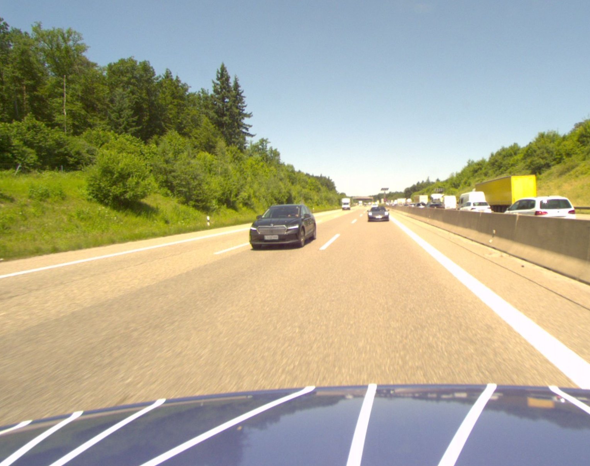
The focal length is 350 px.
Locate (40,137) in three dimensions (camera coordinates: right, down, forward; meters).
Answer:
(-19.88, -7.93, 33.59)

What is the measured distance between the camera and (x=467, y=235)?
13711 mm

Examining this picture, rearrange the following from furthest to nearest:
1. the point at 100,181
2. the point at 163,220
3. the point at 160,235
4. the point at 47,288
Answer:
the point at 163,220, the point at 100,181, the point at 160,235, the point at 47,288

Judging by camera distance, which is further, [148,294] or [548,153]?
[548,153]

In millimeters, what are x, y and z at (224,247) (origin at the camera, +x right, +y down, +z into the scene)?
(-2688, 544, 15972)

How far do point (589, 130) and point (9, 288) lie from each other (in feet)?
238

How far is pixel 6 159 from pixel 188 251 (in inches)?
924

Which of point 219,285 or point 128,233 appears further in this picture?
point 128,233

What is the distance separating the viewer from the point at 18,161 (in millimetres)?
31276

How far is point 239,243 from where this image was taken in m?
17.0

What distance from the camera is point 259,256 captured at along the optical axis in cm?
1247

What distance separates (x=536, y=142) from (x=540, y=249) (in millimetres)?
75373

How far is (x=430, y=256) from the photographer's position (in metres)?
9.98

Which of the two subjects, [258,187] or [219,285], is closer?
[219,285]

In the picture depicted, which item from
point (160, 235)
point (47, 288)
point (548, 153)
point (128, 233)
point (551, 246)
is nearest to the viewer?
point (551, 246)

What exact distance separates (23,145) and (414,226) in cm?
3030

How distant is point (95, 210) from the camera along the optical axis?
2614cm

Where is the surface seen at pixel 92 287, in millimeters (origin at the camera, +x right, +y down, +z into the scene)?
(-4265, 1148, 9138)

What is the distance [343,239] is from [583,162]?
55.1 meters

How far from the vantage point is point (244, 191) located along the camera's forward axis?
51.2m

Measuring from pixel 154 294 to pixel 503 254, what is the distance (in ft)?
28.7

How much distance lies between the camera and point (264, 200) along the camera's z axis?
183 ft

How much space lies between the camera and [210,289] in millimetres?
7901
